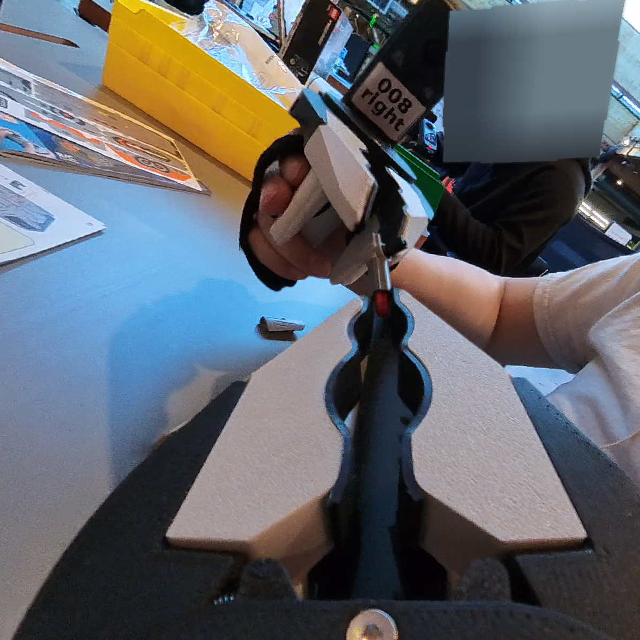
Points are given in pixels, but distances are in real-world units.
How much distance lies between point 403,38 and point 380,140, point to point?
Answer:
2.2 inches.
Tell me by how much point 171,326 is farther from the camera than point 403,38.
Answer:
1.6 inches.
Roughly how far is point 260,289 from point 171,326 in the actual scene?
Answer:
4.3 inches.
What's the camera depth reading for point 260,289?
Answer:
15.1 inches.
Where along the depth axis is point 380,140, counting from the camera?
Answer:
11.0 inches.
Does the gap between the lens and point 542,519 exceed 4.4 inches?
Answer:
No.
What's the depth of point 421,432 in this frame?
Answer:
3.1 inches.
